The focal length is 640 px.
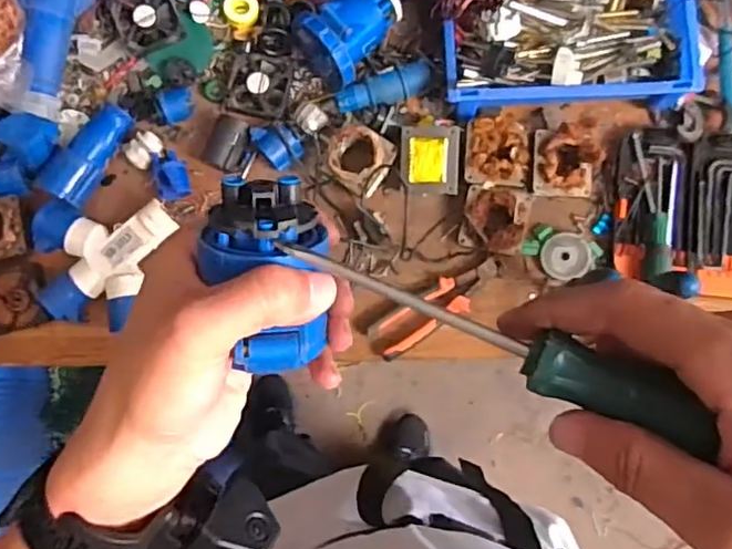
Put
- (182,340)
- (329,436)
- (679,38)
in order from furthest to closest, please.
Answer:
(329,436)
(679,38)
(182,340)

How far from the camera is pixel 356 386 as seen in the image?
5.103 ft

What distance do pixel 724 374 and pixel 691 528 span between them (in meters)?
0.043

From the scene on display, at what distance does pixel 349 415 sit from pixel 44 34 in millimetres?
1033

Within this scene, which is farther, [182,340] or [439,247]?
[439,247]

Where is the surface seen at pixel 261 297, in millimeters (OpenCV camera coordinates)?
(-35, 8, 217)

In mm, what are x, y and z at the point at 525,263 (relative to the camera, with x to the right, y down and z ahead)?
(215, -15, 866)

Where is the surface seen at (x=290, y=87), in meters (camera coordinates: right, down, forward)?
(-0.105, -0.260, 0.887)

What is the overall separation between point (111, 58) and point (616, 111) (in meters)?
0.710

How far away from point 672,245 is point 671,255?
1.6cm

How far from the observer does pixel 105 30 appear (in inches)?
36.19

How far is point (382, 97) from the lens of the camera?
853mm

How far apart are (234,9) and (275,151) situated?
0.220 m

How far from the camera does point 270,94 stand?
0.875m

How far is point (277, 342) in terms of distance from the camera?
0.766 ft

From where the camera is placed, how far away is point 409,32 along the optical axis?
0.905 m

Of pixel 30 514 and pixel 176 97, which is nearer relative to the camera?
pixel 30 514

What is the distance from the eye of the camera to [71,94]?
2.948 ft

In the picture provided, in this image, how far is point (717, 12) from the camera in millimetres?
857

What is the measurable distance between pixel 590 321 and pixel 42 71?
853 millimetres

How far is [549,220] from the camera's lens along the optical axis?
0.877 m

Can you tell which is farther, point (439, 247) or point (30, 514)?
point (439, 247)

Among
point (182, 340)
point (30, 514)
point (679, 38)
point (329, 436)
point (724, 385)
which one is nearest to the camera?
point (724, 385)
